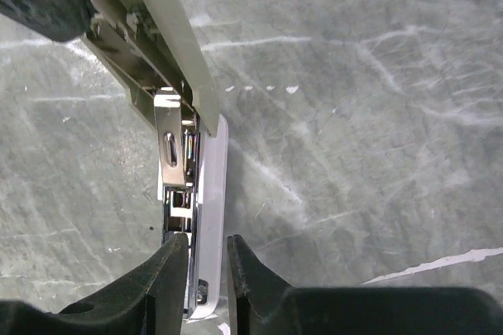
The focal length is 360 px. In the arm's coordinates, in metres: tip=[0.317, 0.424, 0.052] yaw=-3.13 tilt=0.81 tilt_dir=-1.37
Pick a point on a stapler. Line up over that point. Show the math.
Stapler: at (135, 32)
Going straight down, the gripper lands at: (216, 233)
Offset right in the image ≈ -0.006 m
Offset up in the image ≈ 0.066 m
Image right, in the arm's axes = (cos(yaw), sin(yaw)) = (cos(-3.13), sin(-3.13)) = (-1.000, -0.012)
Image up, in the arm's axes = (-sin(yaw), cos(yaw)) = (0.012, -1.000)
Move = offset right × image right + offset up × image up = -0.006 × (-1.000, -0.012) + 0.066 × (0.012, -1.000) = (0.007, -0.066) m
Goal = tip + move = (0.317, 0.424) + (0.007, -0.066) = (0.324, 0.358) m
Distance to move = √(0.007² + (-0.066)²) = 0.066 m
Already lined up (within 0.02 m)? 0.066 ≥ 0.02, so no
